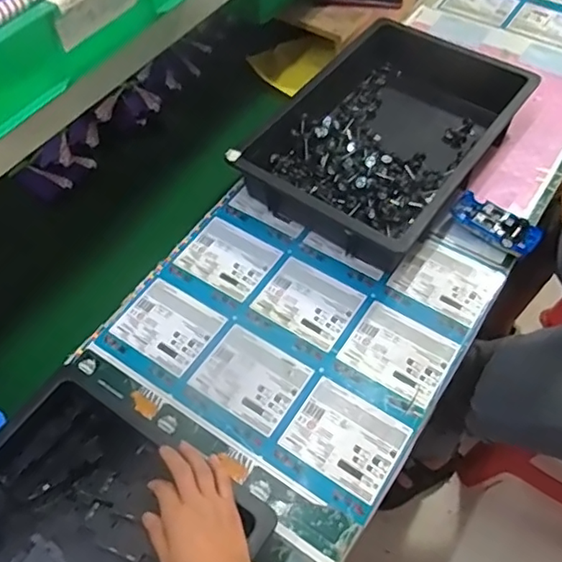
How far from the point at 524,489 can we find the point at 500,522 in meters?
0.089

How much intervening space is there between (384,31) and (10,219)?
740 millimetres

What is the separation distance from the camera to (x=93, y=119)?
3.363 ft

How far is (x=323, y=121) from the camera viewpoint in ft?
3.159

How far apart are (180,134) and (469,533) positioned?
1.039m

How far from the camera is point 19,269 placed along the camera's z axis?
938mm

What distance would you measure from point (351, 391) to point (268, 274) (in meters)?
0.218

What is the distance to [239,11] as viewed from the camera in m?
1.216

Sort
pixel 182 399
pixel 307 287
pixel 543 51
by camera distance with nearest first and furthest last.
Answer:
pixel 182 399
pixel 307 287
pixel 543 51

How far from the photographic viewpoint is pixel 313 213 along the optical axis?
0.886 m

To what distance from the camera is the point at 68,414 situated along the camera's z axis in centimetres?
65.9

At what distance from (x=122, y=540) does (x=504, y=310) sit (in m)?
1.176

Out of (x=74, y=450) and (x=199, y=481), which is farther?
(x=74, y=450)

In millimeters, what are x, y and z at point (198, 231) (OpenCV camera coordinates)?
(-131, -78, 900)

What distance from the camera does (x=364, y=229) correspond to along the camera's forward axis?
813 mm

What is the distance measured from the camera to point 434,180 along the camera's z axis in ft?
3.046

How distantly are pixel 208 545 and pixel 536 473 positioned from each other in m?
0.896

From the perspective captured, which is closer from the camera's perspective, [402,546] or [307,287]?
[307,287]

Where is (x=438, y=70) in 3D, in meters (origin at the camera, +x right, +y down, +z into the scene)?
(0.289, -0.385, 1.038)

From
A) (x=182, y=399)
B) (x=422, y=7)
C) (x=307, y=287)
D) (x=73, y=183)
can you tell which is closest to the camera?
(x=182, y=399)

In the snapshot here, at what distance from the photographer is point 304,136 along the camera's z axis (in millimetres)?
949

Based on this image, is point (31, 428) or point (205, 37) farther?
point (205, 37)

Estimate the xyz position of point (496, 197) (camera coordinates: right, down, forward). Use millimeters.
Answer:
(351, -136, 924)
